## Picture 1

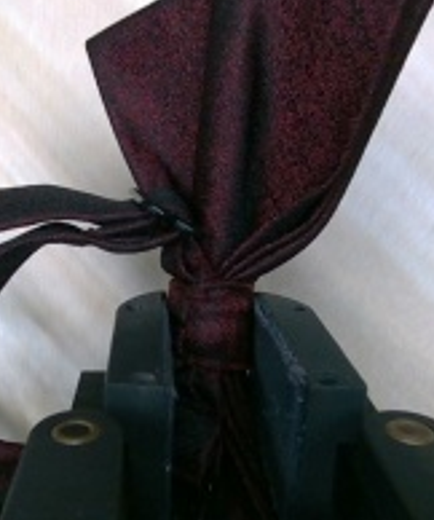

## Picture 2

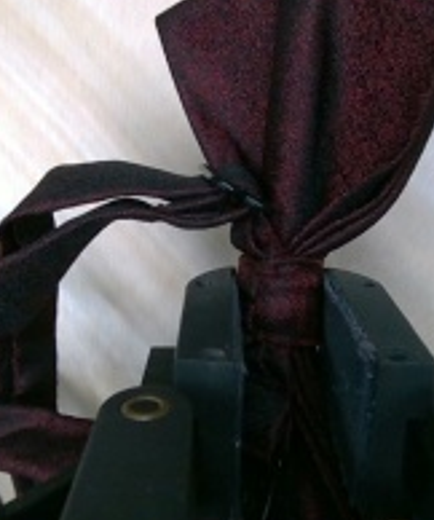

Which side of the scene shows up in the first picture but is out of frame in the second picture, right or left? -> Right.
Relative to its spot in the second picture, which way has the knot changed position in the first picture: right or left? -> Left.
